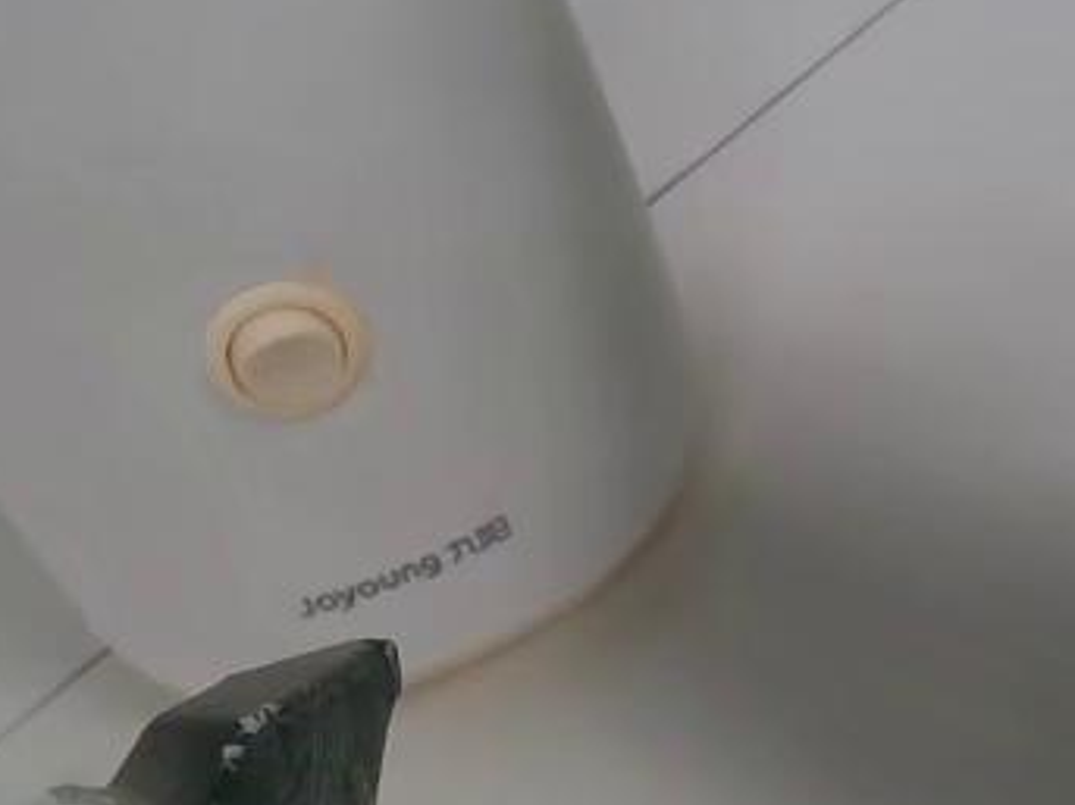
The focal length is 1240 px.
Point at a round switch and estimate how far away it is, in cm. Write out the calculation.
Position in the image: (283, 339)
Opposite edges: (211, 350), (365, 350)
Apparent size = 365 - 211 = 154 px
Physical size ≈ 2.2 cm
Distance = focal length · physical size / apparent size = 1240 · 2.2 / 154 = 17.7 cm
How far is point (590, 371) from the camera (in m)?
0.216
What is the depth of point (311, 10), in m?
0.155
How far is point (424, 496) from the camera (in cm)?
20.7
